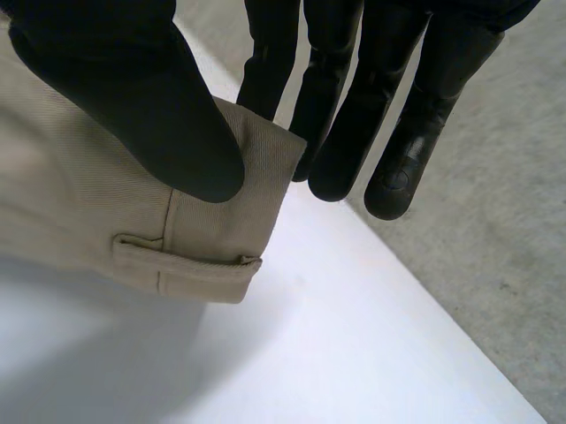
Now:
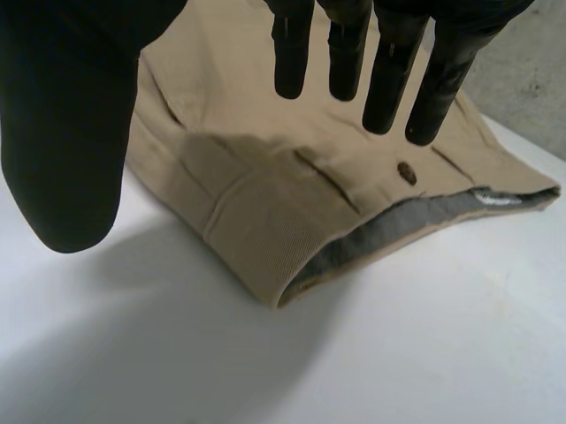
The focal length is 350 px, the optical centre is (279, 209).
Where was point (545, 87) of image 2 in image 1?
[415, 212]
